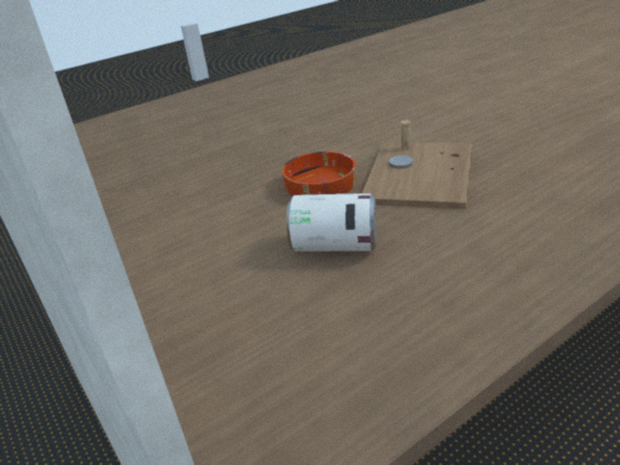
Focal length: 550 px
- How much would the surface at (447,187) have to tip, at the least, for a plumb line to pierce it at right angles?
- about 0°
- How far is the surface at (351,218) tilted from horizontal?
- about 50°
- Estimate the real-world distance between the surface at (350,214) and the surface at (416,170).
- about 24cm
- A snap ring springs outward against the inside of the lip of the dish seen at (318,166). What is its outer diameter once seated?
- about 11cm
